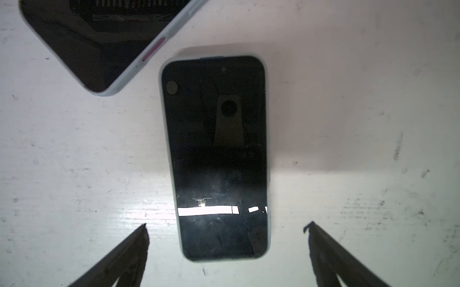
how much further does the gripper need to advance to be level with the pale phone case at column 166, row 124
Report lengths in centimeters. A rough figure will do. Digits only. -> 5
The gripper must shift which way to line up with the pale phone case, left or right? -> left
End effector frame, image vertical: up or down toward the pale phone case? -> up
